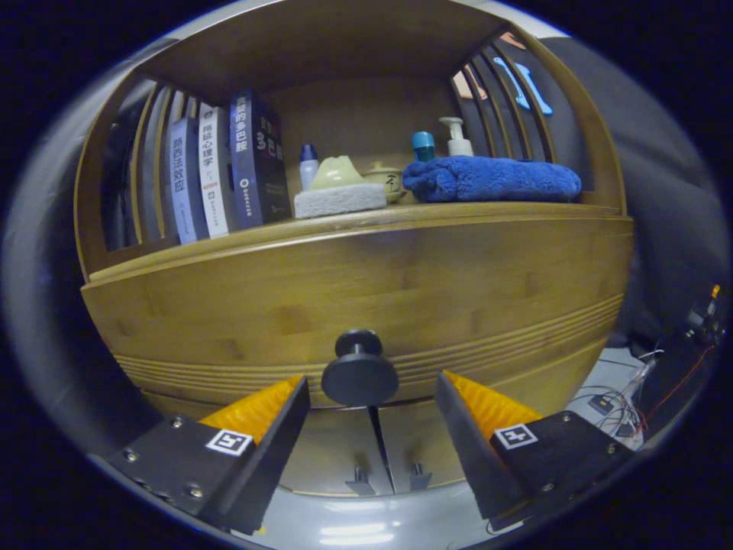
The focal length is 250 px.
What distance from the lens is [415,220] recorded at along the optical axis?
0.13 m

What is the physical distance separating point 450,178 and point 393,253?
0.392 ft

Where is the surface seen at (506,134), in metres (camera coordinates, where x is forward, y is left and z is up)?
(0.292, -0.221, 0.262)

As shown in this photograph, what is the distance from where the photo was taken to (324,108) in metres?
0.40

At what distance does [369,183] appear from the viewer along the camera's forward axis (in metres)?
0.18

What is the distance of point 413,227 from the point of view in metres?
0.13

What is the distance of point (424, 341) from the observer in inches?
5.59

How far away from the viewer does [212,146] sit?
270 millimetres

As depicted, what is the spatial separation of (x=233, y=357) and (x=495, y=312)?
0.564 feet

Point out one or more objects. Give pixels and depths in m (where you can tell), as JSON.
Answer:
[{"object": "grey sponge", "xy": [340, 200], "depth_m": 0.172}, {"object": "round black knob", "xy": [360, 372]}, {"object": "folded blue towel", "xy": [492, 180], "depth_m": 0.179}, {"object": "countertop", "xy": [412, 216], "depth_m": 0.132}]

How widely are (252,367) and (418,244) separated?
0.14m

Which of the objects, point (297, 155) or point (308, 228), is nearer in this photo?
point (308, 228)

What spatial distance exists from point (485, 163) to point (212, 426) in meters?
0.27

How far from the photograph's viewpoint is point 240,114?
10.08 inches

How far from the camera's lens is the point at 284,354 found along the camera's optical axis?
0.458ft

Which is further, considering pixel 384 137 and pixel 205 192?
pixel 384 137

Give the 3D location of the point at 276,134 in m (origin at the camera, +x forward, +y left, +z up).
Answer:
(0.376, 0.170, 0.305)

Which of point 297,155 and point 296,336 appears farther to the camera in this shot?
point 297,155
